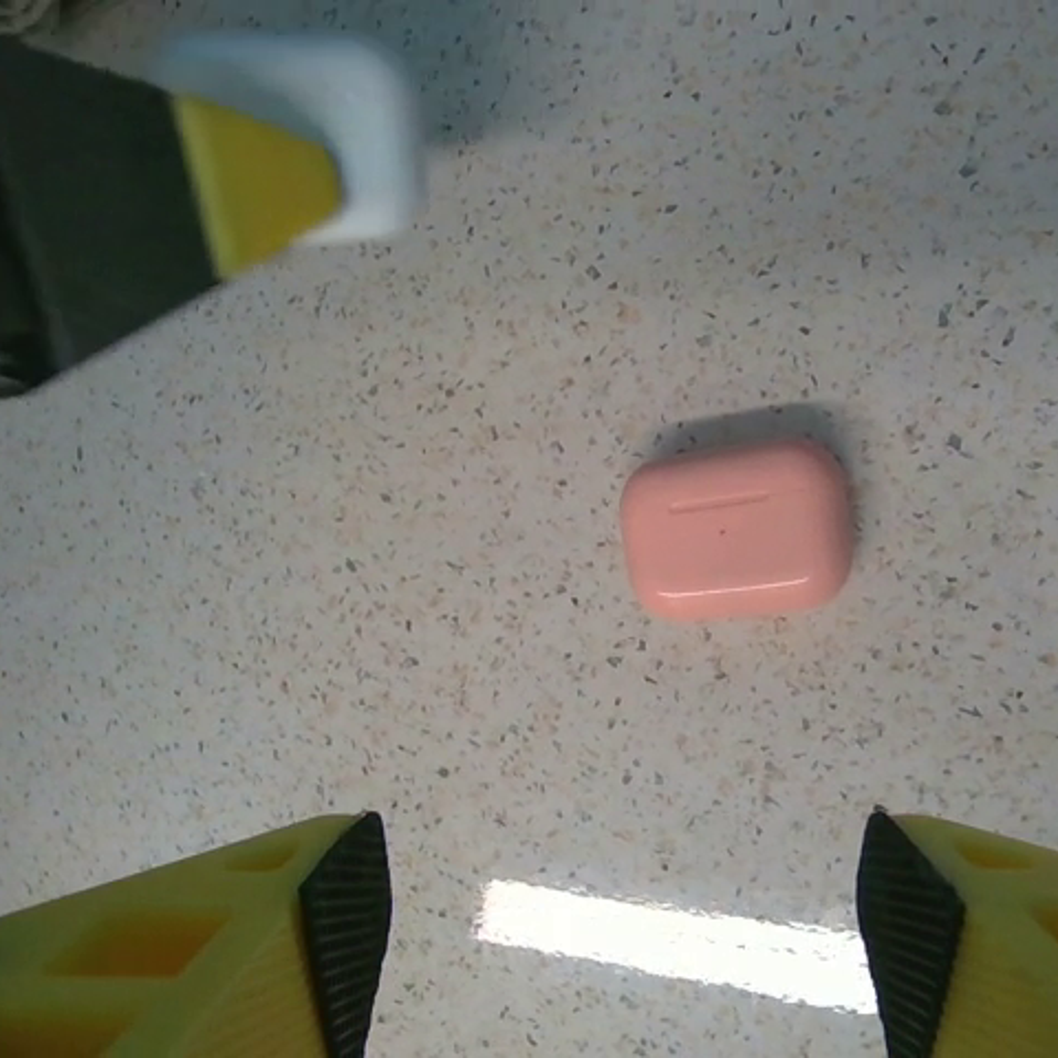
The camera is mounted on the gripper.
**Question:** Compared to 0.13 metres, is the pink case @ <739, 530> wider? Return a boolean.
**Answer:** false

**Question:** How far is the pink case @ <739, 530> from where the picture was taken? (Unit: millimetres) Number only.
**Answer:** 217

